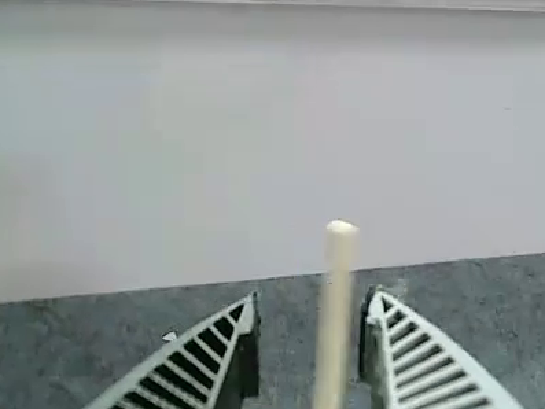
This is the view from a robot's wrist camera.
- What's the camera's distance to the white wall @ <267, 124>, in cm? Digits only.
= 42.4
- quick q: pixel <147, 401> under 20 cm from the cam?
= yes
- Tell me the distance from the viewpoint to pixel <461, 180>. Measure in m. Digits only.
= 0.498
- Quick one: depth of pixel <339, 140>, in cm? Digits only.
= 44.6
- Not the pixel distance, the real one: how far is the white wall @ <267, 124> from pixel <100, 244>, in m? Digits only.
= 0.156
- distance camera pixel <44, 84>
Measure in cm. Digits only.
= 37.8
